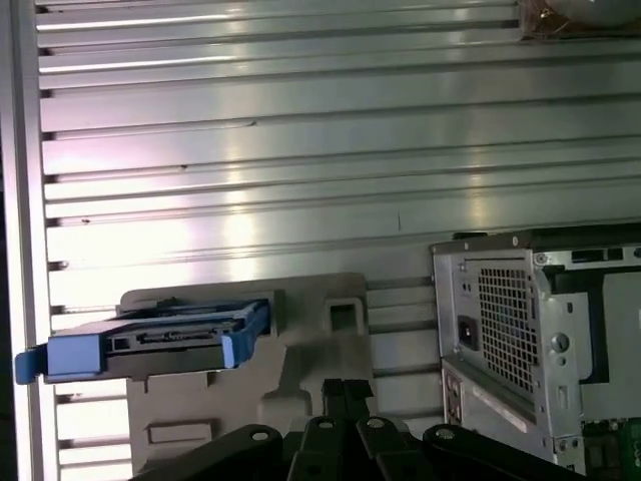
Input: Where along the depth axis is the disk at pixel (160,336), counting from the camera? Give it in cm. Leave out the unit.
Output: 20.7
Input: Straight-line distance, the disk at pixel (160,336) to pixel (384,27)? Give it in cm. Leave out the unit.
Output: 33.8
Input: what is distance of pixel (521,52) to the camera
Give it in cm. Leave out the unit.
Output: 37.8
